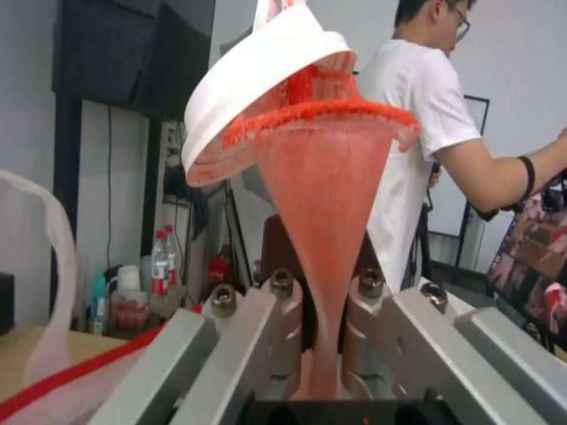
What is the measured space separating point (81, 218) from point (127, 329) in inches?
12.44

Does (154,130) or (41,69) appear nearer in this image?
(41,69)

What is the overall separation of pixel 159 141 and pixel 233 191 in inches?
60.60

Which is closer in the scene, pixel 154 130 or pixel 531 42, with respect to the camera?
pixel 154 130

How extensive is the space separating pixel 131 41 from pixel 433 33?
0.82 metres

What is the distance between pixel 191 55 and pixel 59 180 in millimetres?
610

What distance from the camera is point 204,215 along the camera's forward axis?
1.77m

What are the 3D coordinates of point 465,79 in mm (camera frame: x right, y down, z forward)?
(1724, -962, 2730)

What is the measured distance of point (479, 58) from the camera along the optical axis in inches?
106.57

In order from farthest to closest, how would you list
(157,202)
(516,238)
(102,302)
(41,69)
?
(157,202) > (516,238) > (102,302) > (41,69)

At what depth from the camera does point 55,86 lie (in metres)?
0.55

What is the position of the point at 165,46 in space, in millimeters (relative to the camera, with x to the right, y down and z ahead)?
(-386, -397, 900)

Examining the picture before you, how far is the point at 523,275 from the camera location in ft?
3.56

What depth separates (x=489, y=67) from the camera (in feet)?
8.90

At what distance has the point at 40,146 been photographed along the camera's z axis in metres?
0.76

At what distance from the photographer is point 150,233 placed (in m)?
1.28

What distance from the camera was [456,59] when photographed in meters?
2.71
